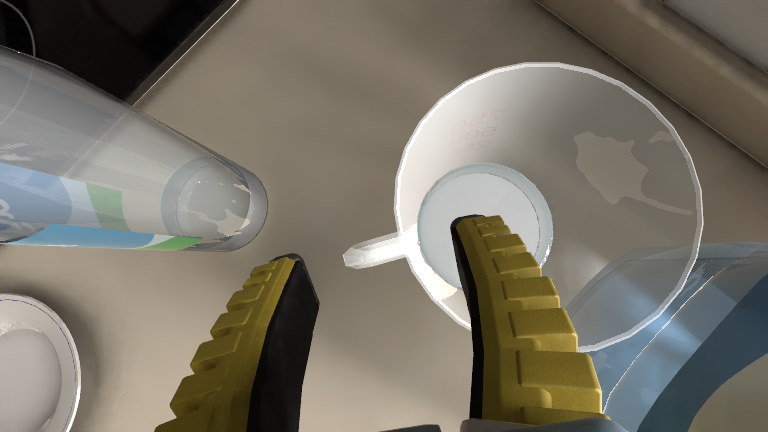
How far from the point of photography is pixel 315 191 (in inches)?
10.48

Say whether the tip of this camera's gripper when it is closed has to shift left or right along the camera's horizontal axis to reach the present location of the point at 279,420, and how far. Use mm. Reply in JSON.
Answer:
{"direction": "left", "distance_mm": 25}

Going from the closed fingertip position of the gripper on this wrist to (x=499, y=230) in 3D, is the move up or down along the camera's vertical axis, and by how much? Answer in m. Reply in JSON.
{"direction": "up", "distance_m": 0.018}

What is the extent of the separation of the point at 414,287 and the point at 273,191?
0.136 m

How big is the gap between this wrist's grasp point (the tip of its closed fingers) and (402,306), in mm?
120

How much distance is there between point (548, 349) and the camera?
0.070 meters

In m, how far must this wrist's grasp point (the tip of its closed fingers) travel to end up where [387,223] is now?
0.120

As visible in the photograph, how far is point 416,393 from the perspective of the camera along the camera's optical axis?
0.786 feet

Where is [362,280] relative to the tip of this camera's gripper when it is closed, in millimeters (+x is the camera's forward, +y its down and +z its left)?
(115, 26, 15)

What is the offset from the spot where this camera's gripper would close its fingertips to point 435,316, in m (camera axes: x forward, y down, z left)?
(0.107, 0.051, -0.039)

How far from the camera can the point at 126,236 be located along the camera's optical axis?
150 millimetres

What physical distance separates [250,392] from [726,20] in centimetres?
31.0

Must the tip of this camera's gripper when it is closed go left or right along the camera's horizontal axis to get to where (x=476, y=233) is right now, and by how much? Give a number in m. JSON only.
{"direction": "right", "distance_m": 0.034}

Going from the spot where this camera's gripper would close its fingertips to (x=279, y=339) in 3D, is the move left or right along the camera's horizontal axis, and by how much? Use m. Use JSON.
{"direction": "left", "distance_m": 0.030}

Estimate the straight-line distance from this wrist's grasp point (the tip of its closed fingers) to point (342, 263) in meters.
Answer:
0.123

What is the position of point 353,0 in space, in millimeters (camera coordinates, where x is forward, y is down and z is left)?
(286, -186, 26)

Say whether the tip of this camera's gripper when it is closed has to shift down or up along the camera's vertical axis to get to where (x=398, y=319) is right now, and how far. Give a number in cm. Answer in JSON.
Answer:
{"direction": "down", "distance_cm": 5.4}

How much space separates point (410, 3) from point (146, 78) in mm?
236

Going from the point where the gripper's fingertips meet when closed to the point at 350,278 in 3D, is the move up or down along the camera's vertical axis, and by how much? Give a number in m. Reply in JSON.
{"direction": "down", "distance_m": 0.025}

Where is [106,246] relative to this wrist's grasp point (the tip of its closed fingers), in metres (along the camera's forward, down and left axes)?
(0.015, -0.009, 0.128)
